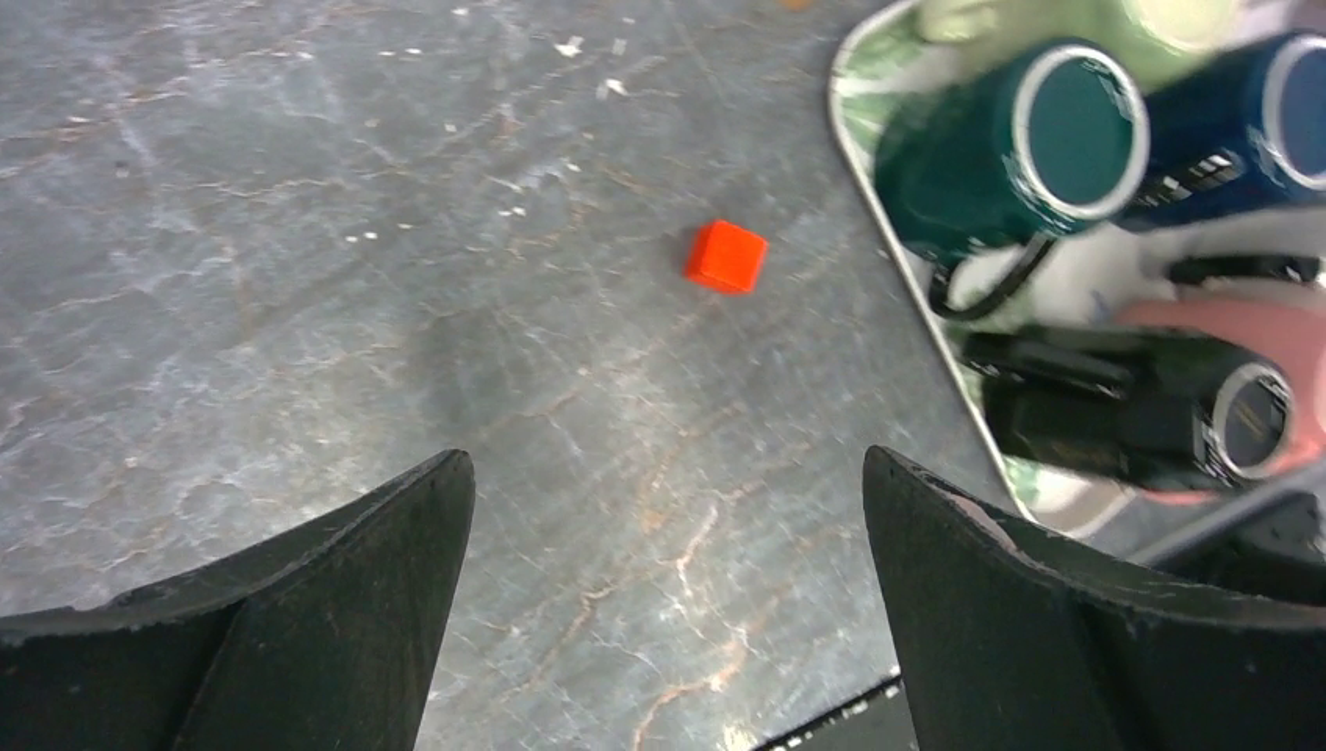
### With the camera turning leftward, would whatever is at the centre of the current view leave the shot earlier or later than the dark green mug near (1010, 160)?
later

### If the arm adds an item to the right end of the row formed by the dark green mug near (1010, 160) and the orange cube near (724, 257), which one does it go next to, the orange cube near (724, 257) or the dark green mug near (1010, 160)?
the dark green mug

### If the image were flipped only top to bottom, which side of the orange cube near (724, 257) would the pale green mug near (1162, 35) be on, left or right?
right

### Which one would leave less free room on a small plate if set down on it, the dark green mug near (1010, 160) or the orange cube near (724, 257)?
the dark green mug

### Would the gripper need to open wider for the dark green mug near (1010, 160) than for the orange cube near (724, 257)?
yes

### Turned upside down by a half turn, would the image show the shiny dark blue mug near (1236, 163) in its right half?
no

